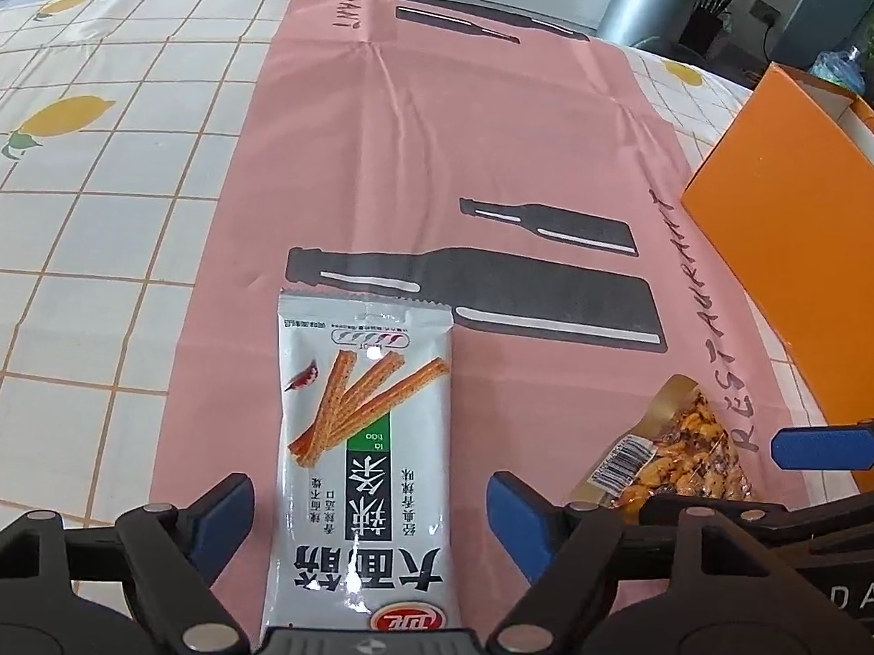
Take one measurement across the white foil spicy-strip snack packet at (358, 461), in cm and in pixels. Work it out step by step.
Actual size: about 5.2 cm
Edges: (279, 461), (448, 461)
Apparent size = 448 - 279 = 169 px
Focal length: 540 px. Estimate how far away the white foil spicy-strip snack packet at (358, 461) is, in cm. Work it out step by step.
Distance from the camera = focal length * actual size / apparent size = 540 * 5.2 / 169 = 16.6 cm
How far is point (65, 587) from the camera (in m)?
0.06
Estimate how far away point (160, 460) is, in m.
0.16
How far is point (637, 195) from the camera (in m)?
0.28
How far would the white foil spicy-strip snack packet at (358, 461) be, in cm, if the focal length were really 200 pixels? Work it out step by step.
Distance from the camera = focal length * actual size / apparent size = 200 * 5.2 / 169 = 6.2 cm
